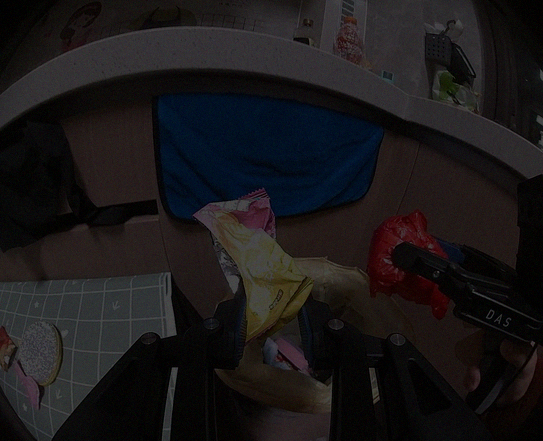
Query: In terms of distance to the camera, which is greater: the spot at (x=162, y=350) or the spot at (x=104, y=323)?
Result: The spot at (x=104, y=323)
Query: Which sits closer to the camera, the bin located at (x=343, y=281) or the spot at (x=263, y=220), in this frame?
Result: The spot at (x=263, y=220)
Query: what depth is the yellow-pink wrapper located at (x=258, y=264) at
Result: 11.1 centimeters
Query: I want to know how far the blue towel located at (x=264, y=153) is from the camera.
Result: 25.3 centimeters
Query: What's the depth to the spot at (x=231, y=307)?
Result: 9.0 centimeters
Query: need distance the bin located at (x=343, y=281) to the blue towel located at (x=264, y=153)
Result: 23.6 centimeters
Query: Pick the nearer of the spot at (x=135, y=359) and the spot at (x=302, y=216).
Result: The spot at (x=135, y=359)
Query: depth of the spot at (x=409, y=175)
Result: 32.5 centimeters
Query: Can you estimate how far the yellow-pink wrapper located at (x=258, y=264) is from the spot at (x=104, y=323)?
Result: 26.0 centimeters
